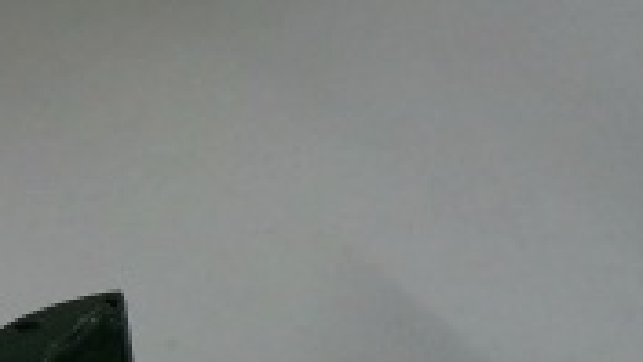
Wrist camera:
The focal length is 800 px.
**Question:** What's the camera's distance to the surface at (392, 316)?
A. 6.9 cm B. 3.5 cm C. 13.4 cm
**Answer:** C

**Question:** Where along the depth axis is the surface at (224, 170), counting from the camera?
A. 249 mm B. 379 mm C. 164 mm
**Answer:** C

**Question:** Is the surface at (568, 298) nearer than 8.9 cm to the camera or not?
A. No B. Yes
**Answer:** A

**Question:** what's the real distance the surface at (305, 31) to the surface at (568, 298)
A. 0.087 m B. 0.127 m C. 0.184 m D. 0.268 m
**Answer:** A

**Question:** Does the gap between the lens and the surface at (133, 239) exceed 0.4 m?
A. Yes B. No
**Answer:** B

